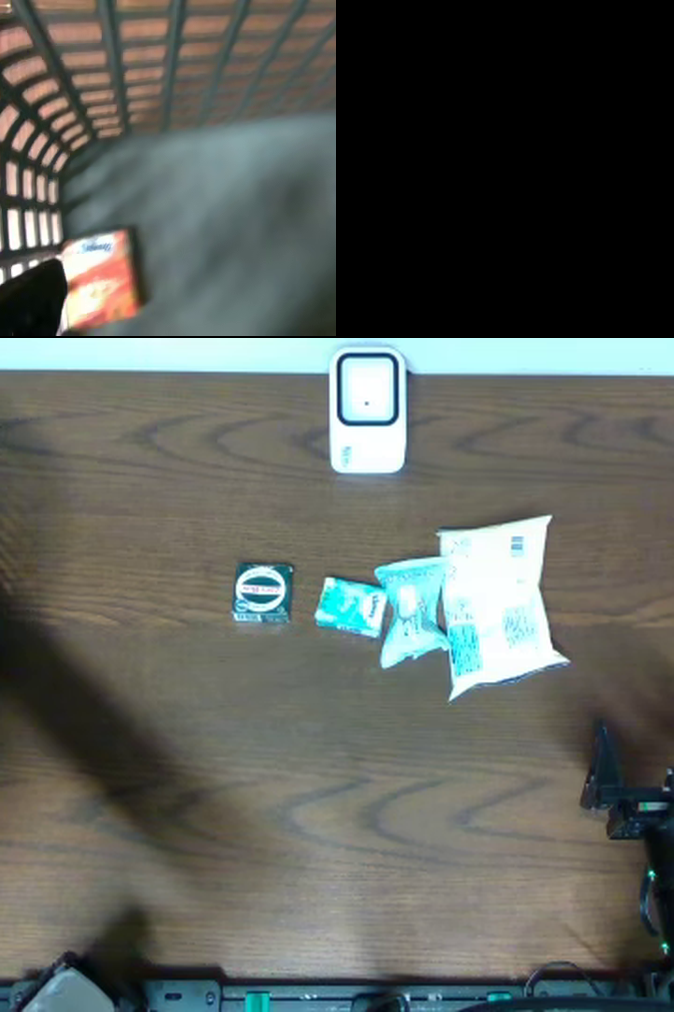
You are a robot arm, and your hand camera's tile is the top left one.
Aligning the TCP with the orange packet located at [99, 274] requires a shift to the left.
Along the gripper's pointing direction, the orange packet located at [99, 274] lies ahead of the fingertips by 11.6 centimetres.
